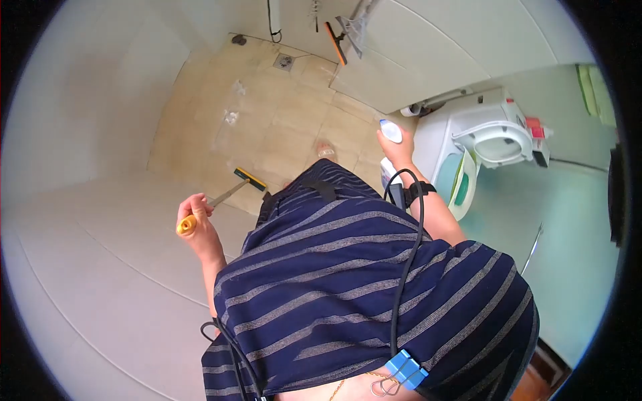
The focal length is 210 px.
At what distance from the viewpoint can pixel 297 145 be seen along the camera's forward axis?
4.074ft

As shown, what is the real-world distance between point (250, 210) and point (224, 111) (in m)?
0.666

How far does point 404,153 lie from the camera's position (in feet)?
1.419

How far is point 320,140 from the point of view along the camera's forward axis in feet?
4.101

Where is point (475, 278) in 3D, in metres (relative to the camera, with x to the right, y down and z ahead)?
(0.160, 0.081, 0.140)

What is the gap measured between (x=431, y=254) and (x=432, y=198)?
23.1 centimetres

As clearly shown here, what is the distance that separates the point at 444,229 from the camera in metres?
0.325

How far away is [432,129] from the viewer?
1.122m

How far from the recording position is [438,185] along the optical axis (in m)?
0.940

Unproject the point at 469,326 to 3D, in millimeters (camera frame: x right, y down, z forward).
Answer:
(133, 109, 107)

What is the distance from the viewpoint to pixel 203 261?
0.320 m

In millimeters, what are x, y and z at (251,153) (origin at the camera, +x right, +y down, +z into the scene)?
(-371, -260, 1214)

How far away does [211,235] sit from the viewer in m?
0.313

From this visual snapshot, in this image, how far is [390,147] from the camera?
1.430 feet

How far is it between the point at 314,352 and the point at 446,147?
3.784ft
